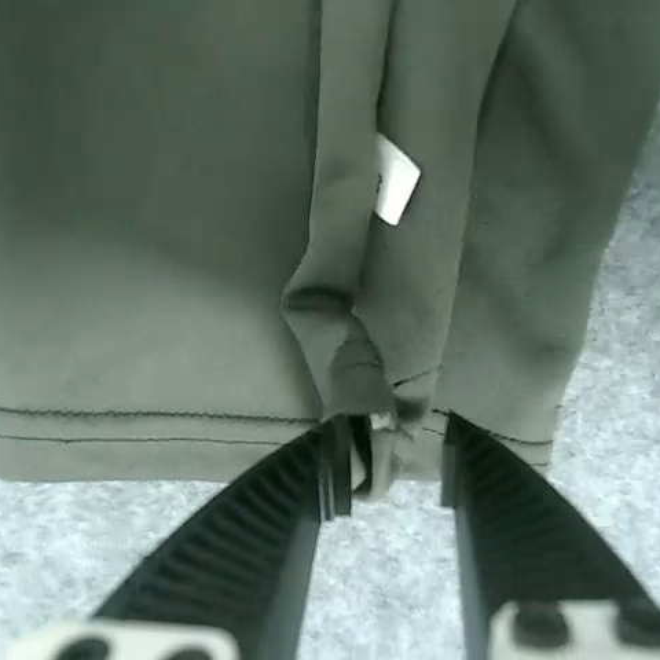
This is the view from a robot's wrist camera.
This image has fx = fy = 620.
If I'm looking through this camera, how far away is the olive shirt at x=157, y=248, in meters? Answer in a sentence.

Along the camera's viewing axis, the olive shirt at x=157, y=248 is 0.146 meters out.

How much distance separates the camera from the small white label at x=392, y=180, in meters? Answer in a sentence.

Measured from the camera, the small white label at x=392, y=180 is 0.140 meters away.

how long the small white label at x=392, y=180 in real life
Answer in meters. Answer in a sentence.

The overall length of the small white label at x=392, y=180 works out to 0.017 meters.

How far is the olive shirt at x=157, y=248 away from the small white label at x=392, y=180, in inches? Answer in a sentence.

The small white label at x=392, y=180 lies at a distance from the olive shirt at x=157, y=248 of about 2.3 inches.

